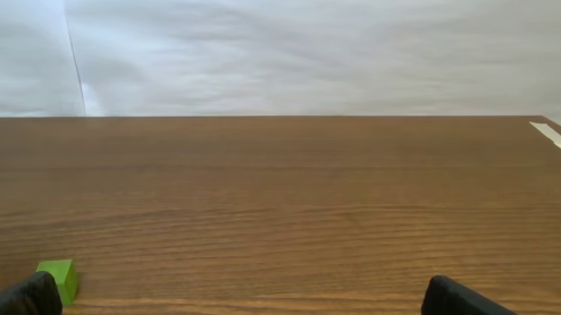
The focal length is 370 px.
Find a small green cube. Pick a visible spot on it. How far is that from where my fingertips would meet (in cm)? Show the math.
Where the fingertips would meet: pixel (240, 294), depth ≈ 9.9 cm
Small green cube: pixel (60, 267), depth ≈ 30.1 cm
Forward = object depth − fingertip depth = 30.1 − 9.9 = 20.2 cm
Right of the fingertips ≈ -14.5 cm
Down from the fingertips ≈ 4.1 cm
Distance = √(forward² + right² + down²) = √(20.2² + (-14.5)² + 4.1²) = 25.2 cm
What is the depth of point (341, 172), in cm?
48.0
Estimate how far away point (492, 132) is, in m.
0.588
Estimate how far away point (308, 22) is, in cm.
55.6
